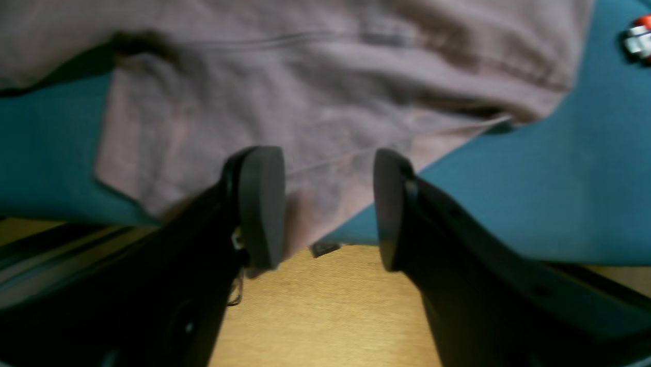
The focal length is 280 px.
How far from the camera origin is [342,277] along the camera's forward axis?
94.8 centimetres

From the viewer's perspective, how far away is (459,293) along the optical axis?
0.222ft

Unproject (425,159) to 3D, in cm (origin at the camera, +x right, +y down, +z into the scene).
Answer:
(5.4, -1.3, 15.2)

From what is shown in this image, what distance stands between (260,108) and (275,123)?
0.034ft

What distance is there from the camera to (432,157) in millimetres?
152

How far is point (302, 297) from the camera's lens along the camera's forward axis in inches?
37.45

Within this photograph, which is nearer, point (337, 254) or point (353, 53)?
point (353, 53)

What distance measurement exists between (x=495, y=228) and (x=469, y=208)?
21 millimetres

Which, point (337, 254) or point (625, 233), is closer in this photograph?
point (625, 233)

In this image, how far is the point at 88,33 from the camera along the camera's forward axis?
136 mm

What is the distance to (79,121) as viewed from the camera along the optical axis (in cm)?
14.7

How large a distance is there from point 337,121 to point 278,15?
60mm

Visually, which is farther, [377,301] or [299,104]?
[377,301]

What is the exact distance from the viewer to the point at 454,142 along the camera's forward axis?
0.152 metres

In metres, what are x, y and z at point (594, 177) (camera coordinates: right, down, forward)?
(0.160, -0.004, 0.165)

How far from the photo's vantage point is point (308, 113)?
14.9 centimetres

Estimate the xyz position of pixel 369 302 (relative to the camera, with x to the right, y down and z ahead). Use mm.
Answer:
(150, 404, 964)

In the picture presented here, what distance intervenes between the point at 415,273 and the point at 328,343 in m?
1.030

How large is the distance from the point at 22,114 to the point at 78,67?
3.9 centimetres

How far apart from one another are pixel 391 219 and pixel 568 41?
153 mm

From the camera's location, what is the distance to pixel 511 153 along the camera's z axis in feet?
0.526
